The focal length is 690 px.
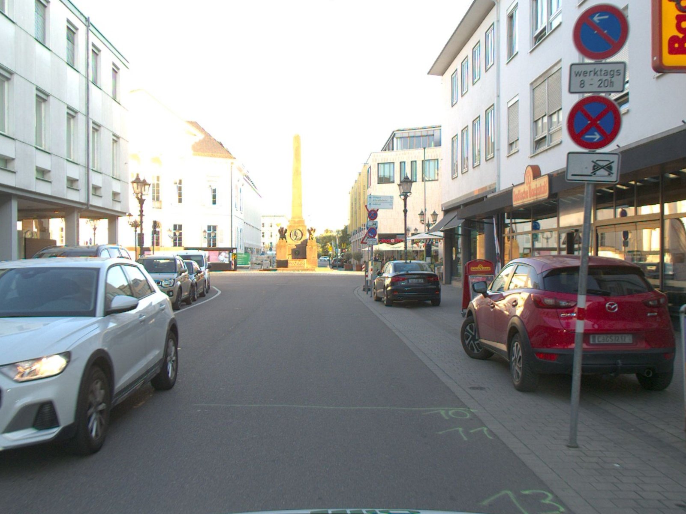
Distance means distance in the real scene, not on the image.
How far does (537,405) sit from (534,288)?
55.9 inches

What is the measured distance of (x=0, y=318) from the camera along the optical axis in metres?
5.65

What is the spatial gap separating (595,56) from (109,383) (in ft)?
14.9

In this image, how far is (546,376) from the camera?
26.1 feet

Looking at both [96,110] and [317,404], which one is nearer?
[317,404]

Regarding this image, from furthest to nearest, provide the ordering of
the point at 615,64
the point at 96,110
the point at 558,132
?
the point at 96,110 → the point at 558,132 → the point at 615,64

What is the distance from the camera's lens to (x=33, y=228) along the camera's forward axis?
39.3 m

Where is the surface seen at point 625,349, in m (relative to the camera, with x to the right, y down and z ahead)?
(3.05, 0.95, 7.54)

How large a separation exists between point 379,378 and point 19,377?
483 cm

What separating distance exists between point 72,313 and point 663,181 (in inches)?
483

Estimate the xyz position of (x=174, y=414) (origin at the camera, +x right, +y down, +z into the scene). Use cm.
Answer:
(-165, 147, 675)

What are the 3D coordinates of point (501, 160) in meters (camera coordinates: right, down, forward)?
(6.02, -3.49, 26.39)

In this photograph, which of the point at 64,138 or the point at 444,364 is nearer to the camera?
the point at 444,364

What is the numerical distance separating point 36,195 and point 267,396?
20891 millimetres

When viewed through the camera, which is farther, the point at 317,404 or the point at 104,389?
the point at 317,404

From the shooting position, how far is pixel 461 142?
3343 centimetres

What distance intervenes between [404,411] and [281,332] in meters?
7.03

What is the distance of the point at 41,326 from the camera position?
18.1ft

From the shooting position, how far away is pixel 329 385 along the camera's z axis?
27.3ft

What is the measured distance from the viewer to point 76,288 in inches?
317

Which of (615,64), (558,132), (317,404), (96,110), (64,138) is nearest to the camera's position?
(615,64)

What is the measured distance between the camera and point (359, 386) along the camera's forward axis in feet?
27.3

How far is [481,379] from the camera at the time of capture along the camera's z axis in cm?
887
